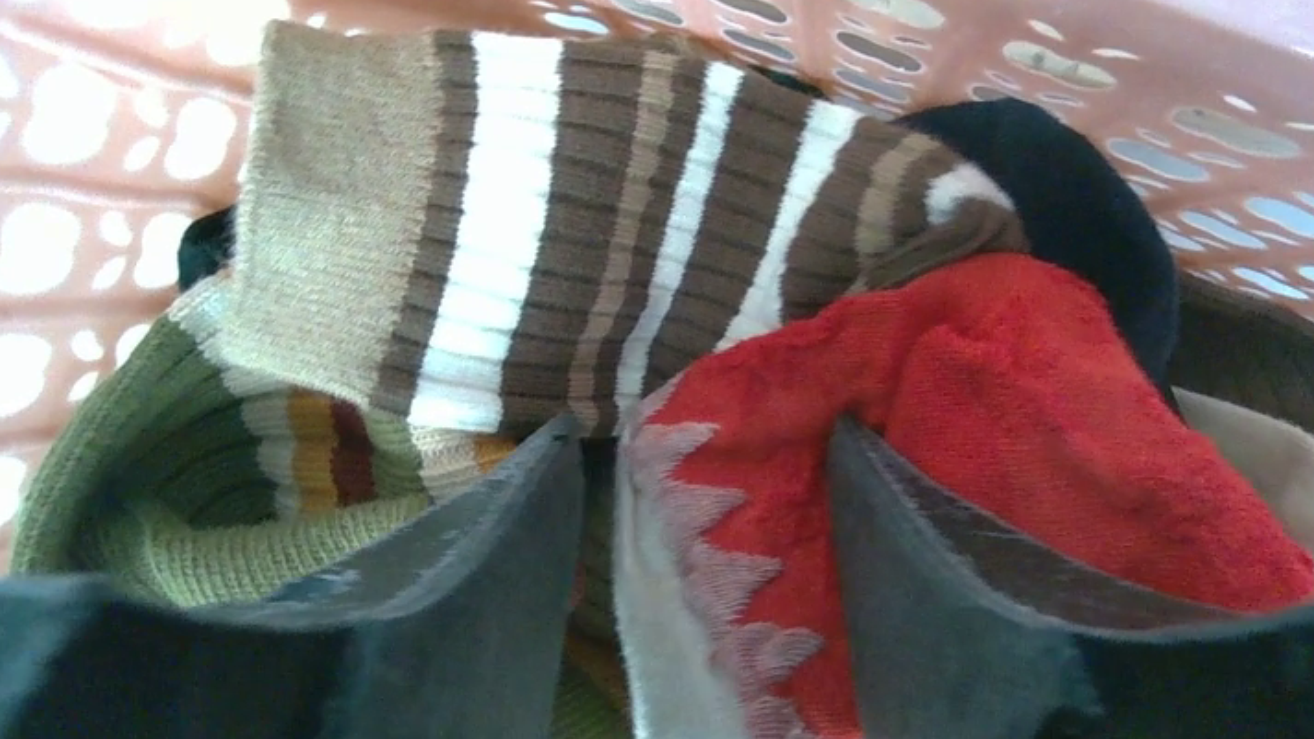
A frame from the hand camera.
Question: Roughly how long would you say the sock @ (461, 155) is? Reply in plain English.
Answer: The span of the sock @ (461, 155) along its longest direction is 11.7 cm.

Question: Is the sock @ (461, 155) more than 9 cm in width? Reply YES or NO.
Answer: NO

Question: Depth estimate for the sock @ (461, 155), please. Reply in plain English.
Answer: The distance between the lens and the sock @ (461, 155) is 13.2 cm.

